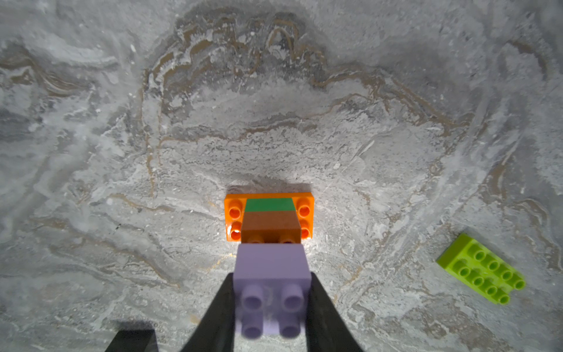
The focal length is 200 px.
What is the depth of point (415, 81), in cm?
13.3
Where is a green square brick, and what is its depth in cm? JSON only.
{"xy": [468, 260], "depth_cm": 15.7}
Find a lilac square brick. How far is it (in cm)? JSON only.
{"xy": [272, 274], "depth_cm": 7.9}
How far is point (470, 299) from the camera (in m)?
0.18
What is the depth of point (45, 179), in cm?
13.7
